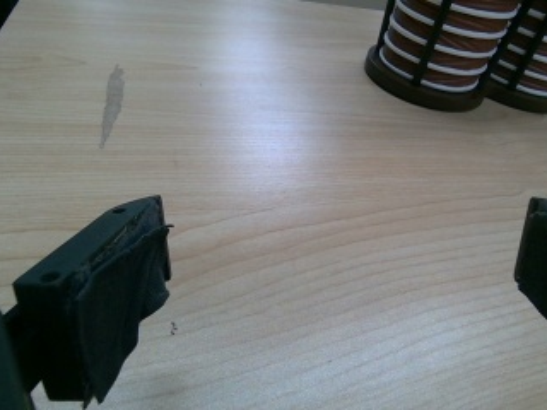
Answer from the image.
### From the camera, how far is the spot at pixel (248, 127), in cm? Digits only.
23.0

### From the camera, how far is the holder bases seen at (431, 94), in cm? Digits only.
27.7

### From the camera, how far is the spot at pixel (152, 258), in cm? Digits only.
8.5

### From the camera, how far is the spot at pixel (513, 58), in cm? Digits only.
29.9

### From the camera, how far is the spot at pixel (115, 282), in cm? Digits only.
7.1

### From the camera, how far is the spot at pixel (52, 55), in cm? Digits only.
26.0

